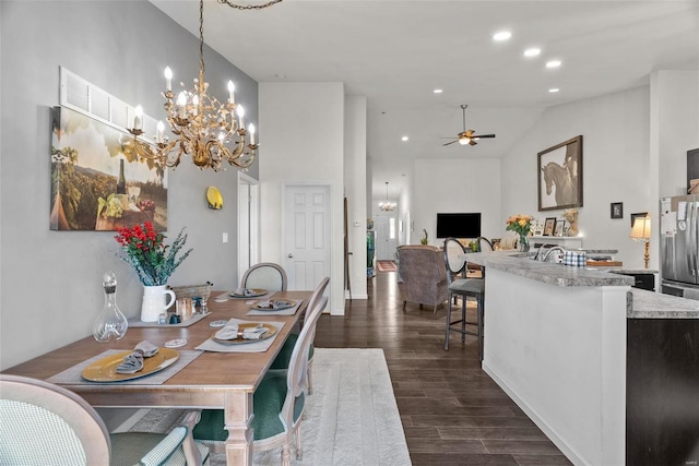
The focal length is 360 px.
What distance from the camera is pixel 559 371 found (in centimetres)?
217

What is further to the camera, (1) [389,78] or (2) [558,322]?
(1) [389,78]

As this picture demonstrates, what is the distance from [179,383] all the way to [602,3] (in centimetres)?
469

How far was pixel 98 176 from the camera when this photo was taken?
2234 millimetres

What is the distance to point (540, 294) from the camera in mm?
2389

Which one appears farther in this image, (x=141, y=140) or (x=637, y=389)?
(x=141, y=140)

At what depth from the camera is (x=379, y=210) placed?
1786 cm

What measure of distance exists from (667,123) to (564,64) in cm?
164

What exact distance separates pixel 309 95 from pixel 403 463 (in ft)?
16.4

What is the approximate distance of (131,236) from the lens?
2.15m

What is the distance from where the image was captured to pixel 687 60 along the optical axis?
466 cm

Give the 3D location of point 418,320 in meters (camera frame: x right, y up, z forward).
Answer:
(1.02, -1.28, 5.26)

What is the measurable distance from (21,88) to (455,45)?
4.14 metres

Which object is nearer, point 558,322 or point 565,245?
point 558,322

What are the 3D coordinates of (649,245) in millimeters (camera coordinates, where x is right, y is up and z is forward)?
(4197, -168, 5020)

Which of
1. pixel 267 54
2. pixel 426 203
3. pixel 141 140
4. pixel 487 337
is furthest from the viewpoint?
pixel 426 203

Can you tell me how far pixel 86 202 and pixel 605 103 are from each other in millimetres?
7435

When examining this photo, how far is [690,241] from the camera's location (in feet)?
13.5

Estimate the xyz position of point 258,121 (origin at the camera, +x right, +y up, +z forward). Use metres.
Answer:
(-1.41, 1.72, 5.54)

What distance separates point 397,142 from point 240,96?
17.2 feet

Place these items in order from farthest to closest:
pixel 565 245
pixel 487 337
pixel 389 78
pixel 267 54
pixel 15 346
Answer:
pixel 565 245 > pixel 389 78 > pixel 267 54 > pixel 487 337 > pixel 15 346

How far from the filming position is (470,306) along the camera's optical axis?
20.5ft

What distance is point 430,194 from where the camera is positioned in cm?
1033
